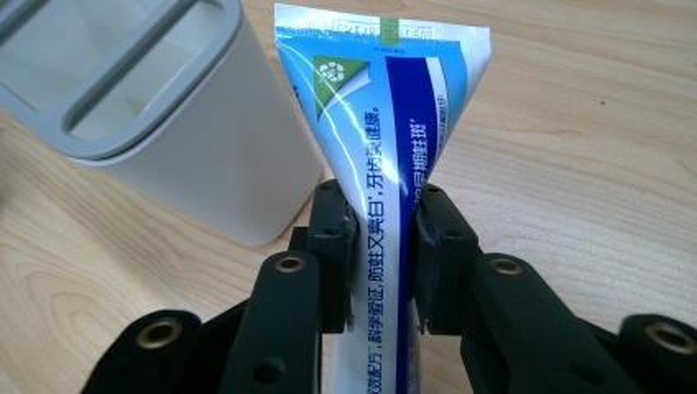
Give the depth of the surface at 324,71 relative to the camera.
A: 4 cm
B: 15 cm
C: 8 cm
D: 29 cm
C
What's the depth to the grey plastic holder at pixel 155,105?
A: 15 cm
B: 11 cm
B
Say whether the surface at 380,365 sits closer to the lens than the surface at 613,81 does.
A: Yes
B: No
A
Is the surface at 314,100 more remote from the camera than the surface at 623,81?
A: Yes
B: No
B
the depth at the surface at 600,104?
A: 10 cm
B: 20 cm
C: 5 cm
B
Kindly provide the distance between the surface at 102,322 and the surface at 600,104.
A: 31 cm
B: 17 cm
A
